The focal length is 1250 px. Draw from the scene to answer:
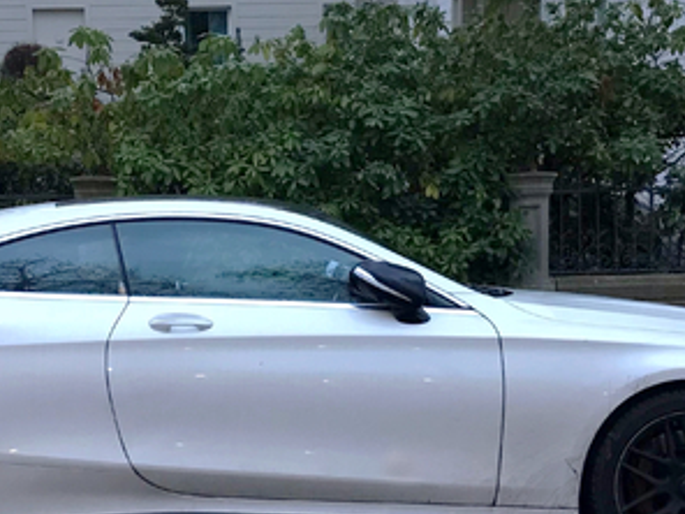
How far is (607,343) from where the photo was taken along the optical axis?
15.7 feet

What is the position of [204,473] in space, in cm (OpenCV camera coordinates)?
(-51, 80, 465)

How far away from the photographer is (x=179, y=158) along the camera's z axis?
27.7 ft

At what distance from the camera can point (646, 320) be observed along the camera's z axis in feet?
16.4

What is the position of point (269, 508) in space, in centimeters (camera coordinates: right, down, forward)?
(-27, 93, 470)

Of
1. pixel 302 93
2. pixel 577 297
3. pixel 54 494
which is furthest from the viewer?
pixel 302 93

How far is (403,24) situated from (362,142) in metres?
1.07

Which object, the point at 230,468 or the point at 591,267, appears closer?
the point at 230,468

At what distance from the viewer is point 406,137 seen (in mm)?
8273

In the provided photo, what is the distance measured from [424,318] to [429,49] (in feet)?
14.8

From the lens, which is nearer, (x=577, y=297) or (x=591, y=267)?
(x=577, y=297)

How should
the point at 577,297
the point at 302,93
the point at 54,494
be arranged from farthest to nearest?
1. the point at 302,93
2. the point at 577,297
3. the point at 54,494

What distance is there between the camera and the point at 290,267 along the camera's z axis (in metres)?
4.86

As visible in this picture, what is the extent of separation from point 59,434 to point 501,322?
1.70 metres

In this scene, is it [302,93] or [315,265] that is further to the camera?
[302,93]

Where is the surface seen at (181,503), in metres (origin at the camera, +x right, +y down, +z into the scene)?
(-0.60, 0.91, 4.68)

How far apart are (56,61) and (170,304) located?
5.82 metres

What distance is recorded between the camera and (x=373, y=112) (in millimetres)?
8274

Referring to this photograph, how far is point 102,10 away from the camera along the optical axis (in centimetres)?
2982

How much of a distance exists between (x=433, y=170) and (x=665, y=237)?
73.5 inches

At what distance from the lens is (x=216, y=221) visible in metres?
4.90

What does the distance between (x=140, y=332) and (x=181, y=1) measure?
75.8ft

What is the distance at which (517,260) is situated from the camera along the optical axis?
8.71m
